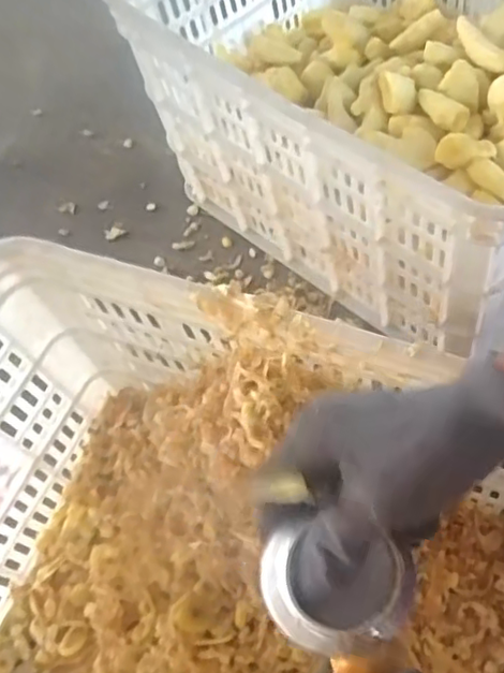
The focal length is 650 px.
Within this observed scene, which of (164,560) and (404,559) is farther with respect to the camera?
(164,560)

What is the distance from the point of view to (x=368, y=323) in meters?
0.807

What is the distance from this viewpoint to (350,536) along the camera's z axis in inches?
9.72

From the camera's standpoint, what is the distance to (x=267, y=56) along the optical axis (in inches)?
34.05

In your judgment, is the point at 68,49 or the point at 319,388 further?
the point at 68,49

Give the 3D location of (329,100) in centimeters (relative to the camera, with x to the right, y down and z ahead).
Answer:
(9.5, -26.6, 75.3)

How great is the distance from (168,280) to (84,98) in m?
0.707

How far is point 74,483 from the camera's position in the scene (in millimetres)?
698

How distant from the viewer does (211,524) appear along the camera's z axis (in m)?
0.554

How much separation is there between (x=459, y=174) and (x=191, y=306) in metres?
0.327

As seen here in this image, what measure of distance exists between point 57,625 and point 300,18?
80.3 centimetres

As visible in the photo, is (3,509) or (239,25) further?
(239,25)

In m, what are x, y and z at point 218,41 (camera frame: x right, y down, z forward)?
(-0.031, -0.360, 0.850)

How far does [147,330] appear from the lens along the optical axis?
1.924ft

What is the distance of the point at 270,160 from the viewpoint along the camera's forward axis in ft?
2.303

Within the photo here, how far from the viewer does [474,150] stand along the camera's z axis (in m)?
0.643

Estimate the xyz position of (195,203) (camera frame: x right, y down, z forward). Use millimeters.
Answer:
(-67, -180, 943)

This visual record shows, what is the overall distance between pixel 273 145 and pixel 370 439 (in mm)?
490

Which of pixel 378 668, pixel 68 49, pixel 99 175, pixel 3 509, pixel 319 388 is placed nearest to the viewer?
pixel 378 668

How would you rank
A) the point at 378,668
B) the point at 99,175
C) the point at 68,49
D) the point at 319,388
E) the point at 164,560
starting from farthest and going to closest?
the point at 68,49 > the point at 99,175 > the point at 164,560 > the point at 319,388 > the point at 378,668

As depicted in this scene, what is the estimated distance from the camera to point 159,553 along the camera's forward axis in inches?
22.90

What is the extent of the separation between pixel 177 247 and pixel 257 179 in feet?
0.638

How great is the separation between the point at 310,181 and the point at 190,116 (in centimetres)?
17.5
